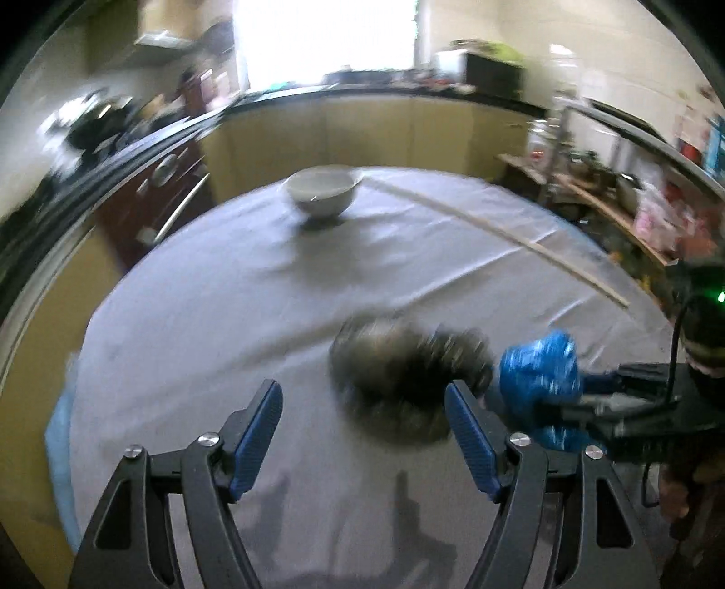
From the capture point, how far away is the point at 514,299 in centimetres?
29.0

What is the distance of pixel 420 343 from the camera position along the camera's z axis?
0.186m

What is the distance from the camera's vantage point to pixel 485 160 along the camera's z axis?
1.324 metres

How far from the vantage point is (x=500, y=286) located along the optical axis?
0.304m

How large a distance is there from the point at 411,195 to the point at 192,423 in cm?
46.6

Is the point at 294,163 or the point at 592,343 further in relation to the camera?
the point at 294,163

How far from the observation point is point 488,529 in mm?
130

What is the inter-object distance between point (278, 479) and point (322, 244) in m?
0.285

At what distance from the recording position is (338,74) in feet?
3.404

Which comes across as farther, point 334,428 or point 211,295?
point 211,295

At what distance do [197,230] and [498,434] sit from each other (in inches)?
20.20

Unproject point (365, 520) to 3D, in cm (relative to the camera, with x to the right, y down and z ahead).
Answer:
(0.3, 15.2, 14.4)

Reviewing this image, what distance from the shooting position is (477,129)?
1.192m

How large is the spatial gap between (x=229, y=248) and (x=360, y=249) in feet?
0.631

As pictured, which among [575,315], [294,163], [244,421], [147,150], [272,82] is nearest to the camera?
[244,421]

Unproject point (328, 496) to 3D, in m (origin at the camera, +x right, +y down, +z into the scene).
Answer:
(-0.024, 0.140, 0.158)

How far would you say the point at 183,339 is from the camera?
0.257 meters

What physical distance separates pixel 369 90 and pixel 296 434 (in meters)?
1.321

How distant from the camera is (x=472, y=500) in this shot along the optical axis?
0.488 ft

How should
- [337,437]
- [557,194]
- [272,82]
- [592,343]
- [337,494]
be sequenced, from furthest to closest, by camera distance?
[272,82], [557,194], [592,343], [337,437], [337,494]

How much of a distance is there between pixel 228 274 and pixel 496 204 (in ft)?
1.524

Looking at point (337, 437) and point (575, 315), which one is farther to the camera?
point (575, 315)

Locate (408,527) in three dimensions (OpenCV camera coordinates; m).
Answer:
(0.032, 0.156, 0.139)
